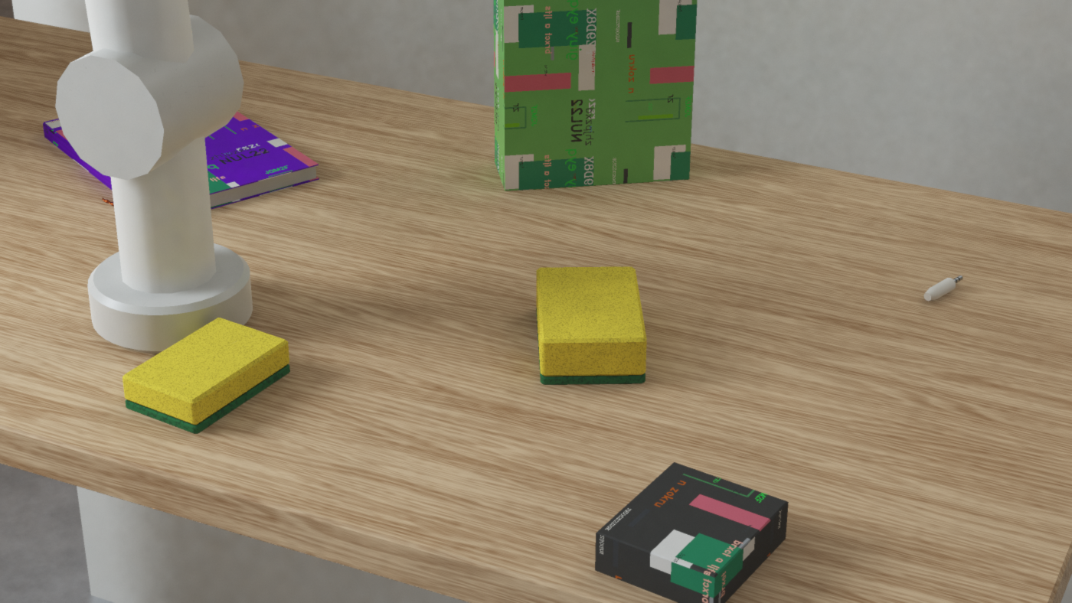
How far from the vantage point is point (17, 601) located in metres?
2.447

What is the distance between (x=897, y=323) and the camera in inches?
50.81

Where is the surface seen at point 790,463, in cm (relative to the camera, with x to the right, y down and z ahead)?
(15.3, 9.7, 113.5)

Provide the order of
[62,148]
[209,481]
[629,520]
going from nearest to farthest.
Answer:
[629,520] < [209,481] < [62,148]

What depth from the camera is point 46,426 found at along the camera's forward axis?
117.0cm

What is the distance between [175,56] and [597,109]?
386 mm

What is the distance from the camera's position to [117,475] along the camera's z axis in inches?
44.97

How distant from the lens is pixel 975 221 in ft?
4.702

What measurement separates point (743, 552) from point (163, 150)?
0.443 m

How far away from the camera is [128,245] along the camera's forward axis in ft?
4.073

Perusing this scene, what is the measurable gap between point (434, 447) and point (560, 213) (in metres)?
0.343

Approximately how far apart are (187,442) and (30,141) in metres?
0.509

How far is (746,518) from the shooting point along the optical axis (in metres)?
1.038

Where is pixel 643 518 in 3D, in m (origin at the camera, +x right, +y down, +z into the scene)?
(0.059, 0.119, 1.037)

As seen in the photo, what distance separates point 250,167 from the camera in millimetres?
1485

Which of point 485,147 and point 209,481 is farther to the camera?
point 485,147

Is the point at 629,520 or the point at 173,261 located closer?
the point at 629,520
